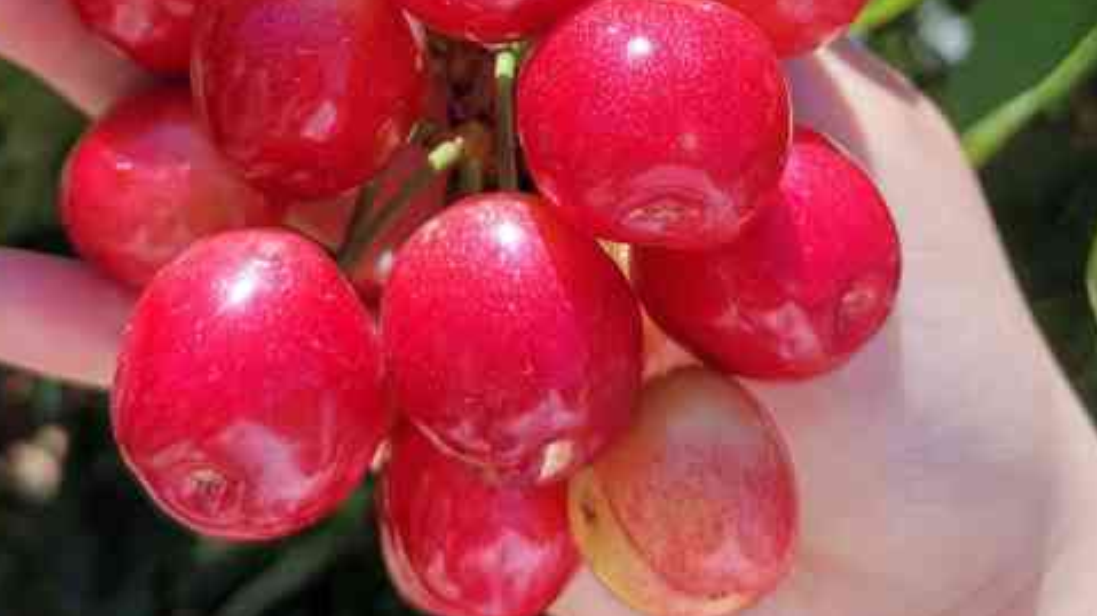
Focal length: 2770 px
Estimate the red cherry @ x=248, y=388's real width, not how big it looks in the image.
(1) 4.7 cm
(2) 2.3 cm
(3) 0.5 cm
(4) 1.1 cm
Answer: (2) 2.3 cm
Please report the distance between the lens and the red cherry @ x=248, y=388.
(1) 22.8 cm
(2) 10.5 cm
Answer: (1) 22.8 cm
